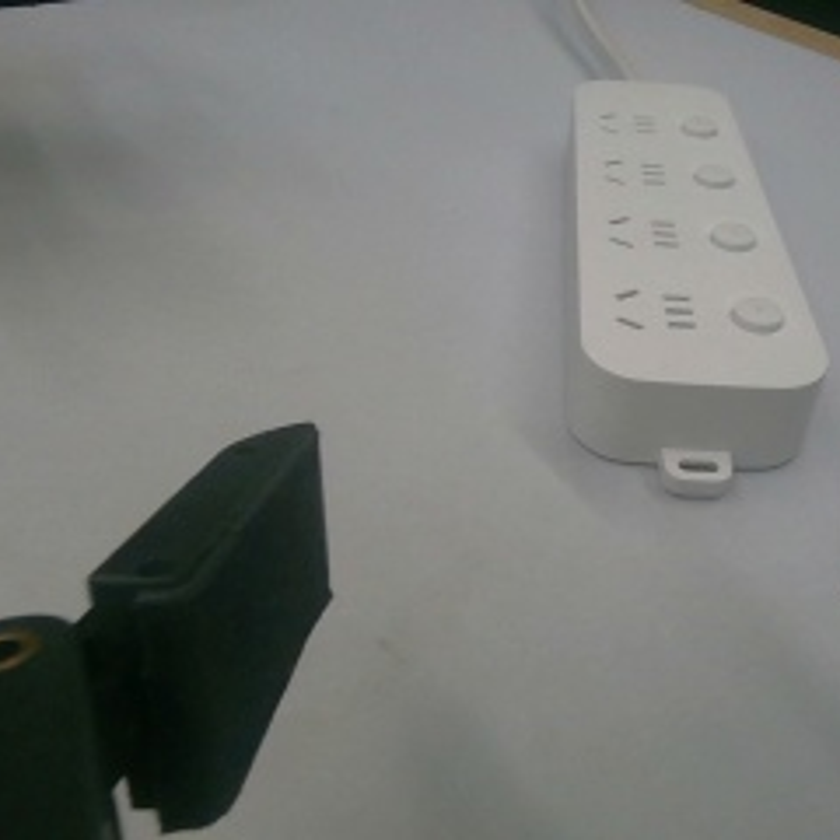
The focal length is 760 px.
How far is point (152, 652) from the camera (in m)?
0.06
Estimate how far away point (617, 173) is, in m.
0.27
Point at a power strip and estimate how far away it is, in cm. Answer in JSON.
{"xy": [698, 358], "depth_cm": 19.8}
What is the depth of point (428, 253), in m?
0.29
